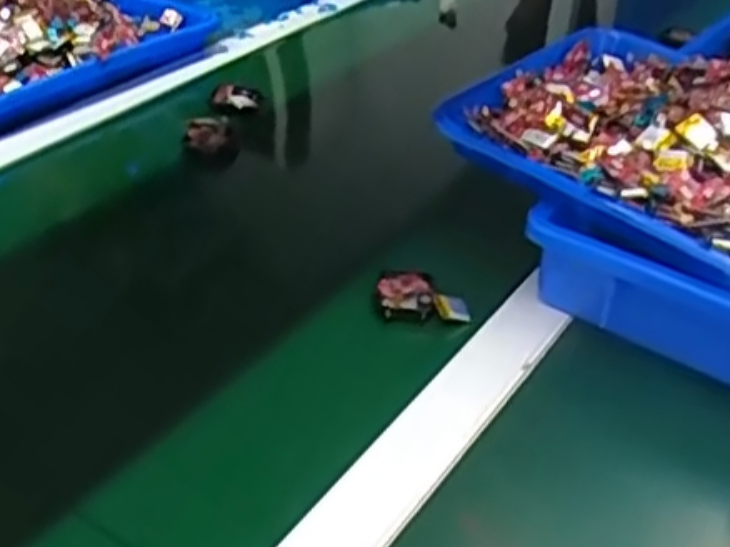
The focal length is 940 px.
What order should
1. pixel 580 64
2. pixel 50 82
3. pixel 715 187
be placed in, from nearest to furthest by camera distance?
1. pixel 715 187
2. pixel 580 64
3. pixel 50 82

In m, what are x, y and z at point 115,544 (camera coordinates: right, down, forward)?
(-0.116, 0.126, 0.441)

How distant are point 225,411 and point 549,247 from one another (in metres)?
0.219

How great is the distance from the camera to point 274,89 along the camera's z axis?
225.2cm

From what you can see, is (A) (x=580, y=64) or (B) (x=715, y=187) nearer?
(B) (x=715, y=187)

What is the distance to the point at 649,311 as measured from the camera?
55.6cm

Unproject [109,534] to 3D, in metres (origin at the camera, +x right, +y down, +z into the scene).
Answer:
(-0.121, 0.123, 0.445)

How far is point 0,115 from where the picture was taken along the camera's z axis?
76.3 cm

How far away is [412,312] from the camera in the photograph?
0.596m

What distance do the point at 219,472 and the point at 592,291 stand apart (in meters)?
0.247

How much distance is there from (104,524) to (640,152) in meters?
0.375

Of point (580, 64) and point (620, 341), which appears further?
point (580, 64)

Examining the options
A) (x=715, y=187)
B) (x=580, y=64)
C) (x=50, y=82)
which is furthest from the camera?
(x=50, y=82)

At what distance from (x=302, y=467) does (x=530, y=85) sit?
309 millimetres

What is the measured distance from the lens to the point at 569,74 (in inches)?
26.94

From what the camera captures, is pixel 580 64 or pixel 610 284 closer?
pixel 610 284

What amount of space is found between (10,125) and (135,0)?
27.3 cm

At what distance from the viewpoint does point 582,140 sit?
0.593 meters

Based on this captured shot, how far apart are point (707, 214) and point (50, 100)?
53.8cm

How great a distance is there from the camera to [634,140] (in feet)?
1.938

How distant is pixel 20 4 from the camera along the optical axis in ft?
2.777

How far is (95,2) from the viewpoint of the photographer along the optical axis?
989 millimetres

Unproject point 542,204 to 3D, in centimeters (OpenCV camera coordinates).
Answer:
(10.6, -4.2, 57.2)
